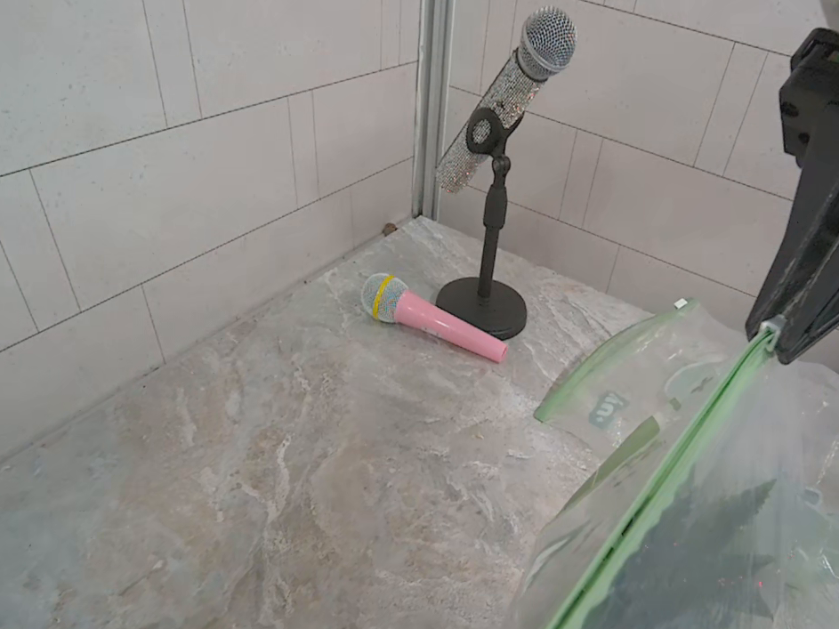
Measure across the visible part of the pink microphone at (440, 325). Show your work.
Physical span ≈ 17.1 cm
Opposite edges: (364, 287), (503, 356)
Apparent span = √((503 - 364)² + (356 - 287)²) = 155 px
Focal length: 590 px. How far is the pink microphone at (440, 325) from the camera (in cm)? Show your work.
Depth = focal length · physical span / apparent span = 590 · 17.1 / 155 = 65.1 cm
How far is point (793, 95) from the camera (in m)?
0.233
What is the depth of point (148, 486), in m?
0.484
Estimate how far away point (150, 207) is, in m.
0.537
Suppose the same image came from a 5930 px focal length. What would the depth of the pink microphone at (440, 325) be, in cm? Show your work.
Depth = focal length · physical span / apparent span = 5930 · 17.1 / 155 = 654.2 cm
